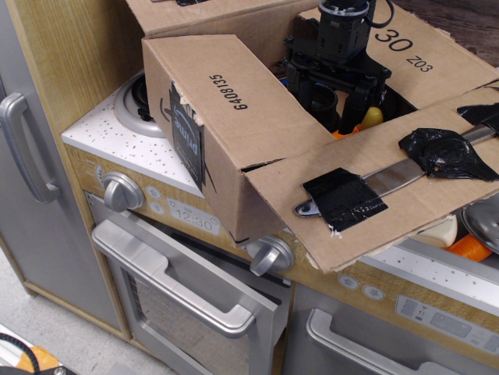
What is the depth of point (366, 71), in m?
0.390
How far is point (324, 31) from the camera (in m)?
0.391
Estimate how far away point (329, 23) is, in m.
0.384
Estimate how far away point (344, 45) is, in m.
0.387
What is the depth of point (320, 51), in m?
0.404
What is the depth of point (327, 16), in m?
0.382
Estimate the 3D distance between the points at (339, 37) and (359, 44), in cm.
2.9
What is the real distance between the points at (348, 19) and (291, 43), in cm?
6.4
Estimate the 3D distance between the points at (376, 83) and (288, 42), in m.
0.088
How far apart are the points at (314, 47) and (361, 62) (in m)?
0.044
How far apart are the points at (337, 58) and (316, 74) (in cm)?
3.4
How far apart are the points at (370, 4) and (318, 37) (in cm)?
4.9
